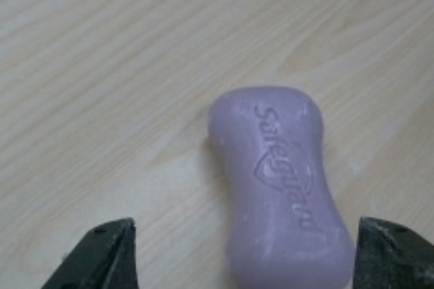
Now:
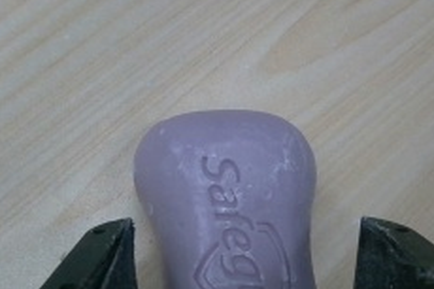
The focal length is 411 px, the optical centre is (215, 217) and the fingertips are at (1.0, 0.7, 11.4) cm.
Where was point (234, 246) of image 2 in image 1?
[277, 155]
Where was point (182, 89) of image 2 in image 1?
[229, 83]
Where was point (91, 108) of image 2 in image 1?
[171, 94]
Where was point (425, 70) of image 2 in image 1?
[393, 71]
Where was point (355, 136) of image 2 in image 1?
[348, 113]
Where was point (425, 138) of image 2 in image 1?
[396, 114]
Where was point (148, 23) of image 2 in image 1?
[204, 42]
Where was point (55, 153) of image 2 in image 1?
[150, 121]
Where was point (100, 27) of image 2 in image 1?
[174, 45]
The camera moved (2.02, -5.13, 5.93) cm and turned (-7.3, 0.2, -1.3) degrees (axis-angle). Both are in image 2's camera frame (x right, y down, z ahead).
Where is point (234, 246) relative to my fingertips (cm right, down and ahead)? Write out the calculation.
Match in image 1: (277, 155)
Lens distortion: small
With the camera's turn undone = (277, 155) rotated by (7.3, -0.2, 1.3) degrees = (279, 102)
Parallax in y = 102 − 246 = -144 px
Pixels from centre = 102 − 217 = -115 px
Depth = (focal length × move down − pixels from centre × move ahead) ÷ parallax = (411 × (-5.13) − (-115) × 5.93) ÷ (-144) = (-2108.43 − (-681.95)) ÷ (-144) = -1426.48 ÷ (-144) = 9.9 cm
Right of the camera = (x − centre x) × depth ÷ focal length = (234 − 215) × 9.9 ÷ 411 = 0.5 cm
Down from the camera = (y − centre y) × depth ÷ focal length = (246 − 217) × 9.9 ÷ 411 = 0.7 cm
From the fingertips = (right, down, depth) − fingertips = (0.5, 0.7, 9.9) − (1.0, 0.7, 11.4) = (-0.5, 0.0, -1.5) cm
Between the fingers? yes
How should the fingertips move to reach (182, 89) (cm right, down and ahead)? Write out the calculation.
Match in image 1: (229, 83)
Lens distortion: small
With the camera's turn undone = (229, 83) rotated by (7.3, -0.2, 1.3) degrees = (232, 23)
Parallax in y = 23 − 89 = -66 px
Pixels from centre = 23 − 217 = -194 px
Depth = (focal length × move down − pixels from centre × move ahead) ÷ parallax = (411 × (-5.13) − (-194) × 5.93) ÷ (-66) = (-2108.43 − (-1150.42)) ÷ (-66) = -958.01 ÷ (-66) = 14.5 cm
Right of the camera = (x − centre x) × depth ÷ focal length = (182 − 215) × 14.5 ÷ 411 = -1.2 cm
Down from the camera = (y − centre y) × depth ÷ focal length = (89 − 217) × 14.5 ÷ 411 = -4.5 cm
From the fingertips = (right, down, depth) − fingertips = (-1.2, -4.5, 14.5) − (1.0, 0.7, 11.4) = (-2.2, -5.2, 3.1) cm
Between the fingers? no
